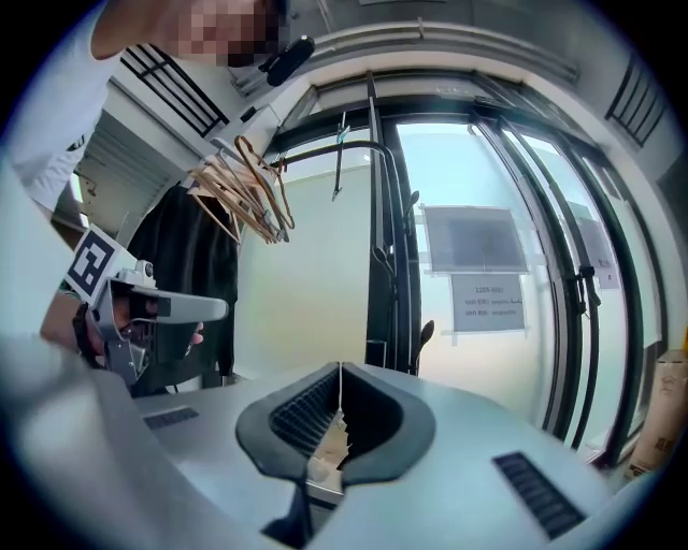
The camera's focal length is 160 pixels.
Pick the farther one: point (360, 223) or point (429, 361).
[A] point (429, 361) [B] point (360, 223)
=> [B]
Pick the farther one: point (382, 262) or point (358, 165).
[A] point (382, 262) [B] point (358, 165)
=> [B]
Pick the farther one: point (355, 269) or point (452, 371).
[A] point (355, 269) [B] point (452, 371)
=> [A]
